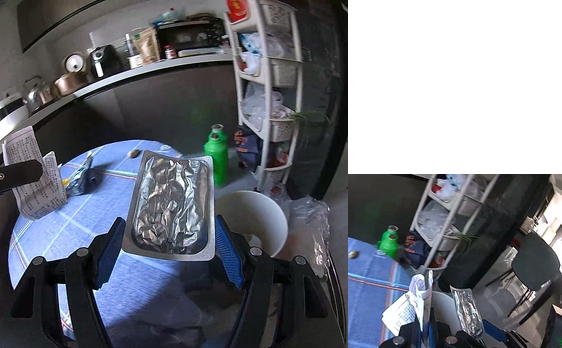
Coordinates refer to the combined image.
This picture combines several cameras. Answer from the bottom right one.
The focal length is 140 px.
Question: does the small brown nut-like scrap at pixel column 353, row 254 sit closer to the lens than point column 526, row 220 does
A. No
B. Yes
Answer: B. Yes

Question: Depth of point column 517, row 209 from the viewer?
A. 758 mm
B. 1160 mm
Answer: A. 758 mm

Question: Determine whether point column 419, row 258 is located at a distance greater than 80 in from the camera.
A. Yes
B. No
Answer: B. No

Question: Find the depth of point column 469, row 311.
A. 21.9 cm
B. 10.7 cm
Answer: A. 21.9 cm

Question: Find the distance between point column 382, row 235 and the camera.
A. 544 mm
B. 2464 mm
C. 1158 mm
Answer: C. 1158 mm

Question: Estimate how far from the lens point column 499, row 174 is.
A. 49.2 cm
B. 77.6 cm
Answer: B. 77.6 cm

